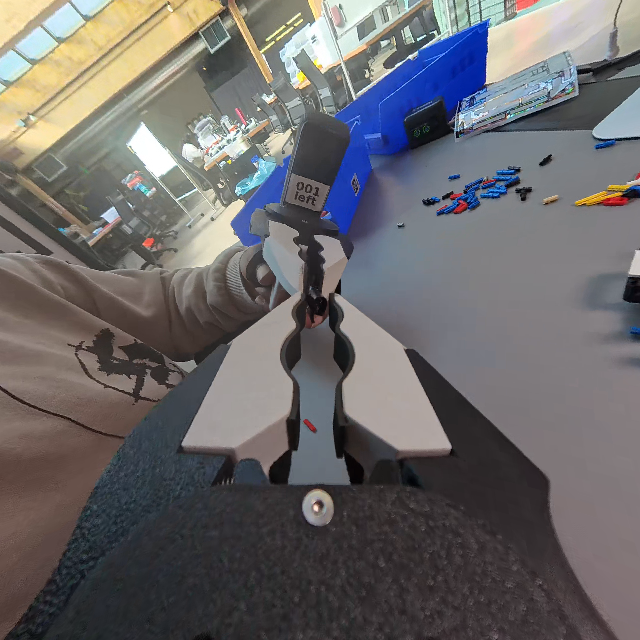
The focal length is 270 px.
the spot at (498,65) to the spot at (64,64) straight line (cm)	661
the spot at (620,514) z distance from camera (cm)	14
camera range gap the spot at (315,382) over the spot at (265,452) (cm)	22
